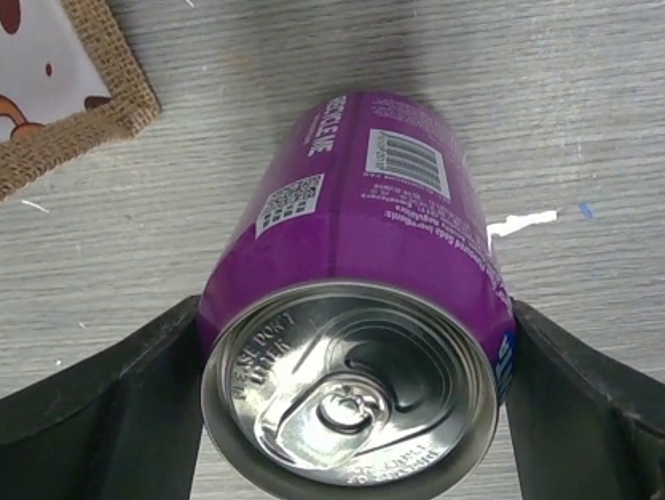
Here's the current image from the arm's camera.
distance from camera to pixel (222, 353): 11.6 centimeters
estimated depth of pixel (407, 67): 19.5 centimeters
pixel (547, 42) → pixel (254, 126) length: 9.7 centimeters
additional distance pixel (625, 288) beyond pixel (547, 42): 3.7 centimeters
